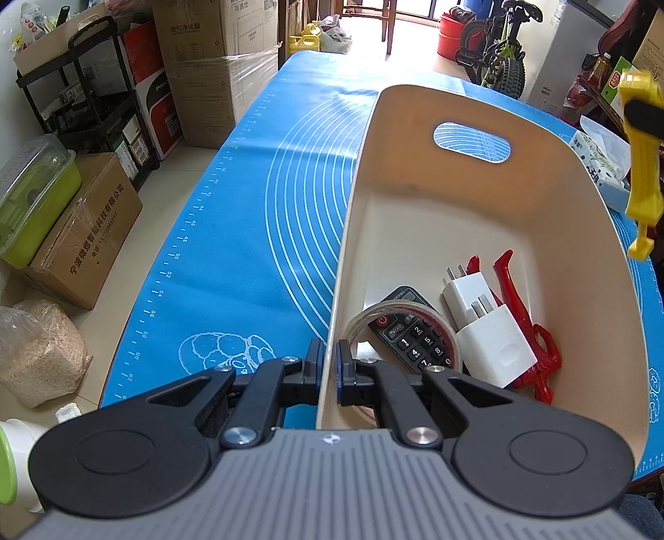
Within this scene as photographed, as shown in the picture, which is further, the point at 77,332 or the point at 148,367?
the point at 77,332

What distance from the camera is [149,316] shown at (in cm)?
22.9

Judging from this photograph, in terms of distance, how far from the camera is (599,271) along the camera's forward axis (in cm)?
17.5

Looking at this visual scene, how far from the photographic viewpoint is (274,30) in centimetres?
86.1

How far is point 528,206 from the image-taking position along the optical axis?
0.28 m

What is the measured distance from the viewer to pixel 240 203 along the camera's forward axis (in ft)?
0.97

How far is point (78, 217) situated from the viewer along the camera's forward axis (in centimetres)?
56.8

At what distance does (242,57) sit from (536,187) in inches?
34.63

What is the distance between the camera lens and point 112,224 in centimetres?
71.0

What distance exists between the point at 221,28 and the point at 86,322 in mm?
882

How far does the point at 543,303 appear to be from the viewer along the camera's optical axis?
0.24 metres

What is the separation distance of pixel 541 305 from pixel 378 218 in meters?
0.18

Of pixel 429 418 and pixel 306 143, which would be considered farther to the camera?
pixel 306 143

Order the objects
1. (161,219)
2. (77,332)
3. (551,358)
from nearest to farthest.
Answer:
(551,358)
(77,332)
(161,219)

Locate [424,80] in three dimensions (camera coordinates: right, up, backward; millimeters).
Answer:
(165, 347, -472)

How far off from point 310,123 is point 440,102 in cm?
19.3

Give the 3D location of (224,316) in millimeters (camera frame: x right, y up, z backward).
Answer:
(-87, -36, -236)

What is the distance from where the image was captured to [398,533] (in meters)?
0.03

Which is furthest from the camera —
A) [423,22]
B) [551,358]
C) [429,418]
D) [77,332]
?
[423,22]

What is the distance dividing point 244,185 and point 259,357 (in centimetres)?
18.1

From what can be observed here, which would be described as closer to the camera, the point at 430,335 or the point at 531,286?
the point at 430,335

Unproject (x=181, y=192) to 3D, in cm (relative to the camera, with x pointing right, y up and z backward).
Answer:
(-48.9, 25.3, -88.8)

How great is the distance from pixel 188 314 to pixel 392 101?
0.802 feet
